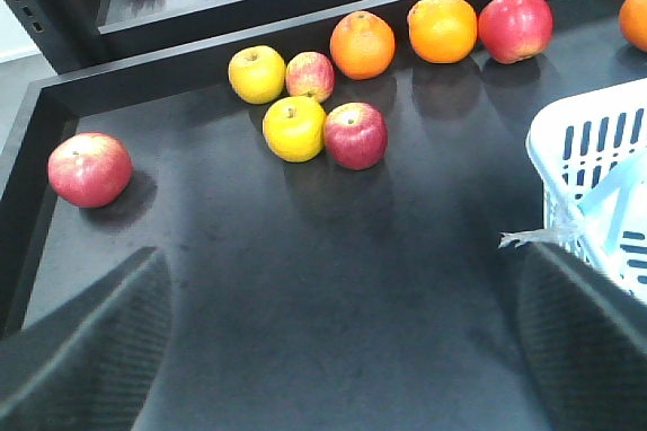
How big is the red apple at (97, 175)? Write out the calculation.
Real span ≈ 8.8 cm
Edge pixels: (64, 142), (117, 195)
Span in the image = √((117 − 64)² + (195 − 142)²) = 75 px
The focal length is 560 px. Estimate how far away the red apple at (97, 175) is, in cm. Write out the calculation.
Distance from the camera = focal length × real span ÷ span in the image = 560 × 8.8 ÷ 75 = 65.7 cm
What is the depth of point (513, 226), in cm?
58.9
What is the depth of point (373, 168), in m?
0.68
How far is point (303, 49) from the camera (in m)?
0.83
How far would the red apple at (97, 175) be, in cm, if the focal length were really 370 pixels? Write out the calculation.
Distance from the camera = focal length × real span ÷ span in the image = 370 × 8.8 ÷ 75 = 43.4 cm
